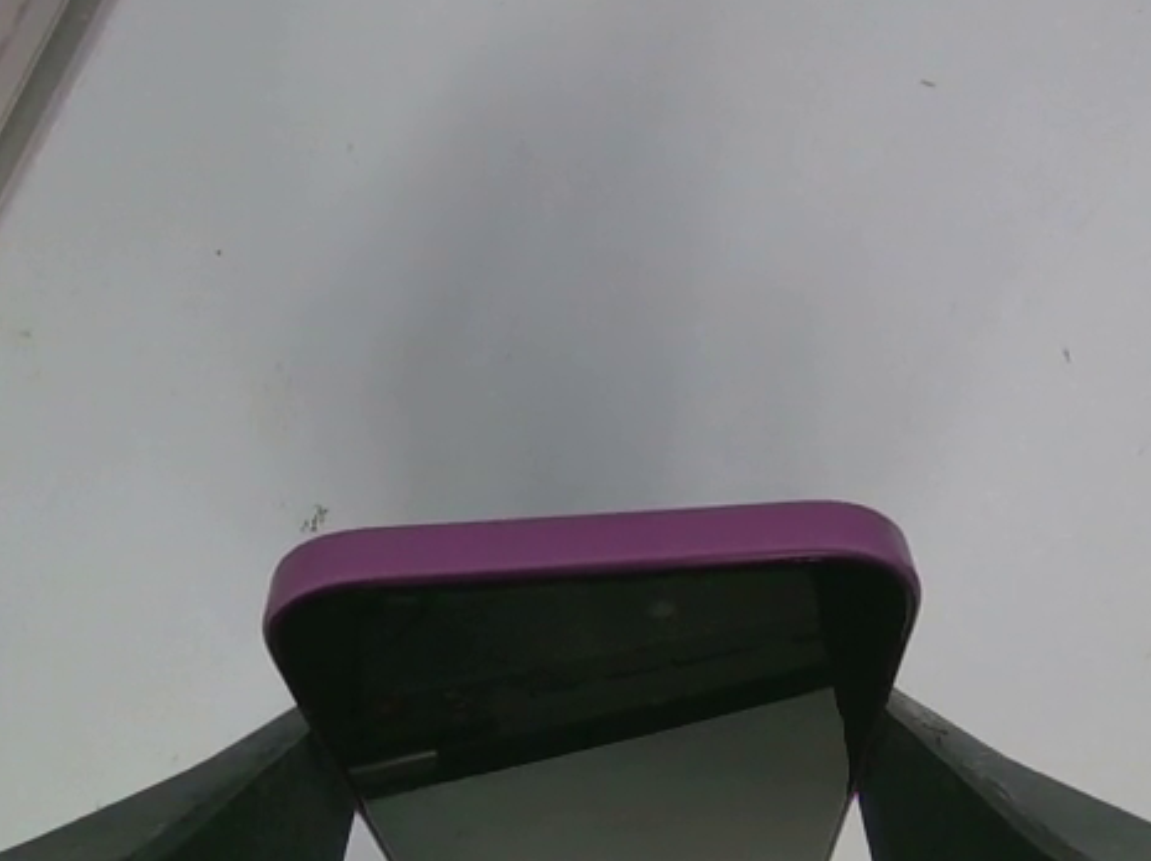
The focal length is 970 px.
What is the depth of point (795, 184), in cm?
24.7
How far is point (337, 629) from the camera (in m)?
0.102
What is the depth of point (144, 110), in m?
0.241
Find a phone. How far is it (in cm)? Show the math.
Position in the image: (592, 723)
Edges: (341, 769), (868, 735)
Apparent size = sqrt((868 - 341)**2 + (769 - 735)**2) = 528 px
True size ~ 6.9 cm
Distance from the camera = focal length * true size / apparent size = 970 * 6.9 / 528 = 12.7 cm
